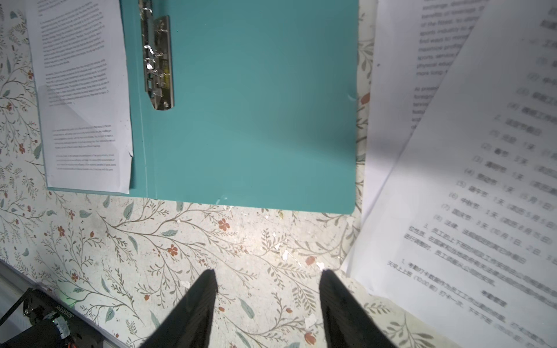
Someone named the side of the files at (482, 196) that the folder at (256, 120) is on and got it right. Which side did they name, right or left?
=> left
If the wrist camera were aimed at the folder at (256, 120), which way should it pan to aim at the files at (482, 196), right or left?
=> right
